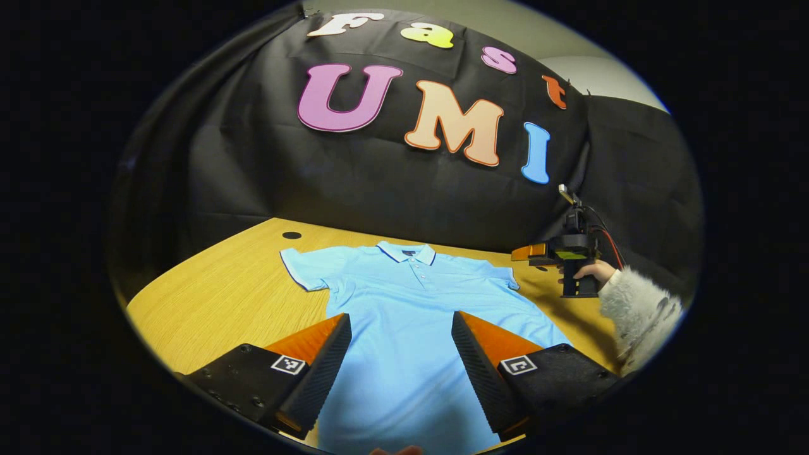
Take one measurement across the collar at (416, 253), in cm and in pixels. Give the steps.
True span ≈ 14.6 cm
Opposite edges: (382, 251), (435, 255)
Apparent span = √((435 - 382)² + (255 - 251)²) = 53 px
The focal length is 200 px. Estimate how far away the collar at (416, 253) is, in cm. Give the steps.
Depth = focal length · true span / apparent span = 200 · 14.6 / 53 = 55.1 cm
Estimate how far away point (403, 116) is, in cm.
52.3
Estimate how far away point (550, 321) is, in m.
0.27
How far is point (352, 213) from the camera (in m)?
0.60
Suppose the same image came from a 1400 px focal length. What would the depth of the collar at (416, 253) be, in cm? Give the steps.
Depth = focal length · true span / apparent span = 1400 · 14.6 / 53 = 385.7 cm
